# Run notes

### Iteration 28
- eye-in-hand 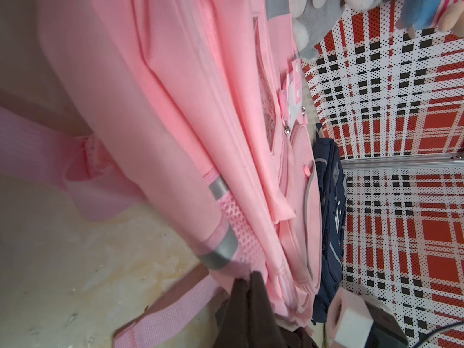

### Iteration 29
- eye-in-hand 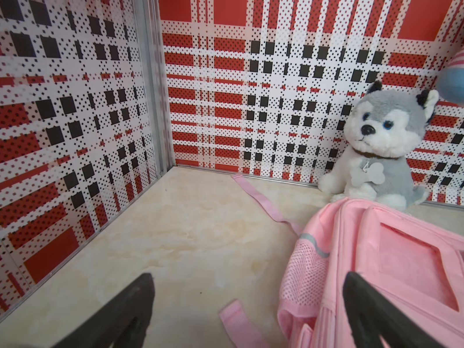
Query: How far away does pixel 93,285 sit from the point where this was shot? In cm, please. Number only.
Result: 25.5
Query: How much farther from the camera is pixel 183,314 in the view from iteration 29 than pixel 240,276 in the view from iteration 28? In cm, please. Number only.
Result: 12.9
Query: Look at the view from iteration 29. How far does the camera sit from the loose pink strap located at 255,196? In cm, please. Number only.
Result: 43.0
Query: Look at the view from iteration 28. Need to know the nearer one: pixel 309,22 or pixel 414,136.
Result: pixel 309,22
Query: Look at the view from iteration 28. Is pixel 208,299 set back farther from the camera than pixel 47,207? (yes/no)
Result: Yes.
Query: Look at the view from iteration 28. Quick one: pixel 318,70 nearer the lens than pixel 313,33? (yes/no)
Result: No.
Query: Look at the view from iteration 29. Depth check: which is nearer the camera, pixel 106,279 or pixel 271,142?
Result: pixel 106,279
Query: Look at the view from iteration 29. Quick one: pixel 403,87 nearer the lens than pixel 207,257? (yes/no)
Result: No.
